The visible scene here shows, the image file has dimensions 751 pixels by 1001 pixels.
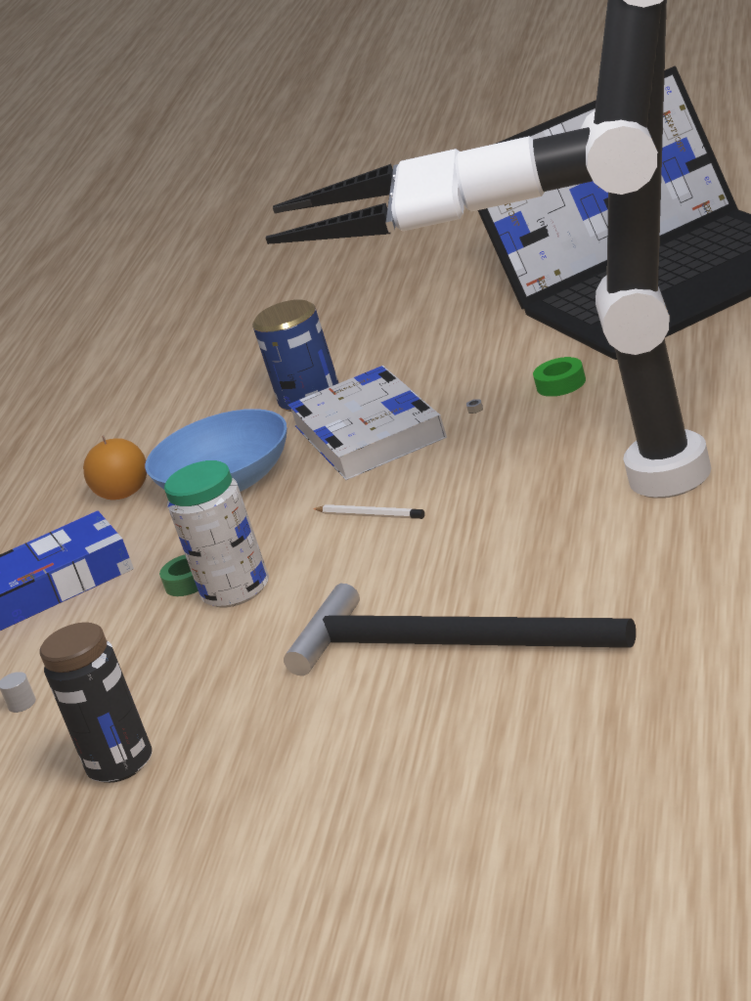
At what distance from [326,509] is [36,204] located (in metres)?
1.395

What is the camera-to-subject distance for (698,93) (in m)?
2.910

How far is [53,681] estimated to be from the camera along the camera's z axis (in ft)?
5.657

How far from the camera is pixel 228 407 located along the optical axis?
2400 millimetres

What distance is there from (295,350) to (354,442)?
0.182 metres

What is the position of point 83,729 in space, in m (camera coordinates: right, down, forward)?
(-0.248, 0.195, 1.740)

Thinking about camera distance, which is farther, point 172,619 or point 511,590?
point 172,619

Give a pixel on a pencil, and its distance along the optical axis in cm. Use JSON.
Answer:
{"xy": [372, 511], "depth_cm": 206.2}

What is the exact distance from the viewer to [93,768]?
1763 mm

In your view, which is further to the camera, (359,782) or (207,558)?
(207,558)

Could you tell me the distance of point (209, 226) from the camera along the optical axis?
2981 mm

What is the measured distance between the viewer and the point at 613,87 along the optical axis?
1744mm

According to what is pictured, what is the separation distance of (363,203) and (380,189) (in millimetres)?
1051

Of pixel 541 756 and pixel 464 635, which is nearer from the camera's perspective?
pixel 541 756

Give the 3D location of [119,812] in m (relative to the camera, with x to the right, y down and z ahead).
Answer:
(-0.216, 0.264, 1.729)

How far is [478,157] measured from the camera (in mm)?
1779

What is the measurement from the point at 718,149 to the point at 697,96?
229 millimetres

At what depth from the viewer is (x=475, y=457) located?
2.118 metres

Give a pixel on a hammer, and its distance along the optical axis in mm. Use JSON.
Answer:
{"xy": [446, 631], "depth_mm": 1802}
